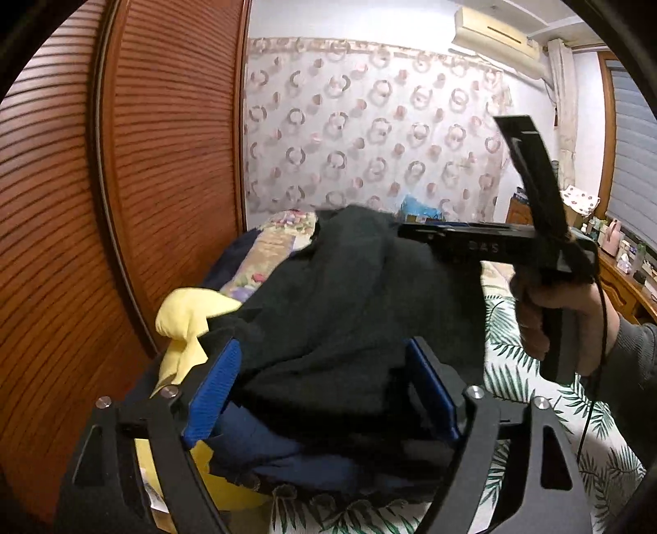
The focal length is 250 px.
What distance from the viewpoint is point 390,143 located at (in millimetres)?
1669

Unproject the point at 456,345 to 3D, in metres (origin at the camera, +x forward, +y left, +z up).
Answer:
(0.125, -0.074, -0.037)

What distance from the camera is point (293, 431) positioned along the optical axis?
0.106 metres

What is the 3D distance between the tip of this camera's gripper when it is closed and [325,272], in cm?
4.1

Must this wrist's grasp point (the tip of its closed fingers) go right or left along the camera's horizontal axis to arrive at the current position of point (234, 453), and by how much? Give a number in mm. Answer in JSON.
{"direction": "left", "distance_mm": 41}

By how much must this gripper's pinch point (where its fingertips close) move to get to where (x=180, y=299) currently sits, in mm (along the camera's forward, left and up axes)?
(176, 193, 7)

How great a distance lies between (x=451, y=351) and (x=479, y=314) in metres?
0.036

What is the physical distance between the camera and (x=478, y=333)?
0.424ft

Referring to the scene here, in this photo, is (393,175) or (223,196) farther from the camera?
(393,175)

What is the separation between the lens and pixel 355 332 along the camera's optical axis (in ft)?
0.414

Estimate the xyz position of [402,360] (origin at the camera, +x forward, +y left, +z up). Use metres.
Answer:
(0.117, -0.039, -0.040)

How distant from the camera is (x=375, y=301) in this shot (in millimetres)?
142

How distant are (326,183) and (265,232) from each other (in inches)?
42.10

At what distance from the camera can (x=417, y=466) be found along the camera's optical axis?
0.087m

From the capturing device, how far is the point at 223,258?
79.2 centimetres

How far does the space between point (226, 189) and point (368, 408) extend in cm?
101.5

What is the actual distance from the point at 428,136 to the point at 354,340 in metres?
1.997

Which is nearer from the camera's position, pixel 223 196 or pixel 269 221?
pixel 223 196

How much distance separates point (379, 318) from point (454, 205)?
6.741ft

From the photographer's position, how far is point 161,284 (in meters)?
0.617

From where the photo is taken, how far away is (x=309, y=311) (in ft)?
0.423

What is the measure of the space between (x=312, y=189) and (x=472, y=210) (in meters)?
1.325

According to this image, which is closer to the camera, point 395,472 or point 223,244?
point 395,472

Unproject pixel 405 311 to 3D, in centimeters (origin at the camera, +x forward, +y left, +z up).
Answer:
(13.8, -4.6, -1.9)

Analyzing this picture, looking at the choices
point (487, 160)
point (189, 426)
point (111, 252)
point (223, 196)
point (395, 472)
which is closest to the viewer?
point (189, 426)

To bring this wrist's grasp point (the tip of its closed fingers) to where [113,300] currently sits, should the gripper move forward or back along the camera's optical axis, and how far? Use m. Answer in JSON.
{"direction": "forward", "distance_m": 0.278}

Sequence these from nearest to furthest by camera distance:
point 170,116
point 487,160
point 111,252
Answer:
point 111,252, point 170,116, point 487,160
